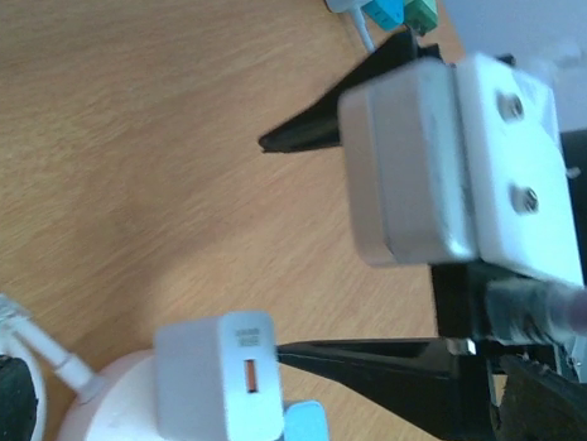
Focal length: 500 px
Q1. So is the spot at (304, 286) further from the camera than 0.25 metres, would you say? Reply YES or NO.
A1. YES.

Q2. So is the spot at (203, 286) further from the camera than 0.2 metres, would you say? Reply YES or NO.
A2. YES.

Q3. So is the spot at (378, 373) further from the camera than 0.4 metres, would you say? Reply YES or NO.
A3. NO.

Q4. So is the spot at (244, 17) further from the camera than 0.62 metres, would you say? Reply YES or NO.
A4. NO.

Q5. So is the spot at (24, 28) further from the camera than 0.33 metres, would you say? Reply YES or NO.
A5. NO.

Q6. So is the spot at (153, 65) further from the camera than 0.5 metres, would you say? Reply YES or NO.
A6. NO.

